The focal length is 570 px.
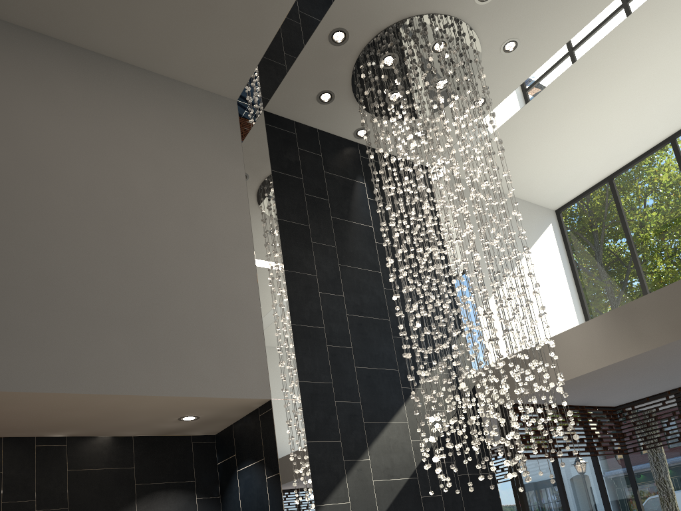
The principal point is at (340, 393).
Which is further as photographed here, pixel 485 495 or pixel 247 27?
pixel 485 495

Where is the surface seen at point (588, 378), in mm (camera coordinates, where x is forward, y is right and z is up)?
(5926, 2560, 156)

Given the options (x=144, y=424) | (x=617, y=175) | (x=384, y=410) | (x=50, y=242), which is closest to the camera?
(x=50, y=242)

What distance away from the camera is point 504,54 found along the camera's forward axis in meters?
5.69

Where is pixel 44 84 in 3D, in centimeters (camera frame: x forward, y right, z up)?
(466, -240, 251)

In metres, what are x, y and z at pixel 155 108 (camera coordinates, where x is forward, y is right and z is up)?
(5.19, -1.68, 2.58)

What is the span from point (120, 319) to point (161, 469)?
173 cm

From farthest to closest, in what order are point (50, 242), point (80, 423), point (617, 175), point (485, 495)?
point (617, 175)
point (485, 495)
point (80, 423)
point (50, 242)

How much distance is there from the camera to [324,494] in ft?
16.3

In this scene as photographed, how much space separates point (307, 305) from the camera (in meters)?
5.49

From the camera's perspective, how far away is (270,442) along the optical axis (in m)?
4.95

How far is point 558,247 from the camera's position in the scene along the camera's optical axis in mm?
8462

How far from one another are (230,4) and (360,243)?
7.91 feet

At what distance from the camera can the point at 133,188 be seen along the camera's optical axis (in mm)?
4824

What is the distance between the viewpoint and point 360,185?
6.44 meters

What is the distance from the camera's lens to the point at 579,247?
27.6 feet

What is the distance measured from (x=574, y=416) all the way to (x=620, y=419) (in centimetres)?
91

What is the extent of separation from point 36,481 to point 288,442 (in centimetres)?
219

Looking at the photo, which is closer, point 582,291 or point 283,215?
point 283,215

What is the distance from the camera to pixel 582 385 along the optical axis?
622cm

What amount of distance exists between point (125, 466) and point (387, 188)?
3.61 meters

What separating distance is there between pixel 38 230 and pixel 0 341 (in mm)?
938

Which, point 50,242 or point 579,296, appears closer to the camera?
point 50,242
